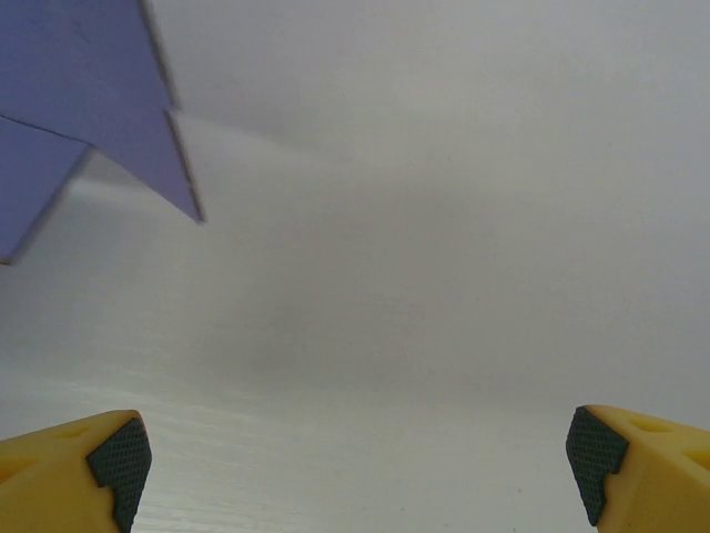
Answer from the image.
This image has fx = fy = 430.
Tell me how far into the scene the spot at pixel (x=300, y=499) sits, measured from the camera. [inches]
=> around 5.9in
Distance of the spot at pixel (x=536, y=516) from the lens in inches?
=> around 6.3in
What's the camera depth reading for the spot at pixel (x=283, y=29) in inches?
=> around 6.6in
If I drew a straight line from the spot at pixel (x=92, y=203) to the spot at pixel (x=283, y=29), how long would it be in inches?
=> around 3.8in
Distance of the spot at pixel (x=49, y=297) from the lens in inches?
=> around 5.6in
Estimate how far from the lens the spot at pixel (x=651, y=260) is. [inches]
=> around 7.3in
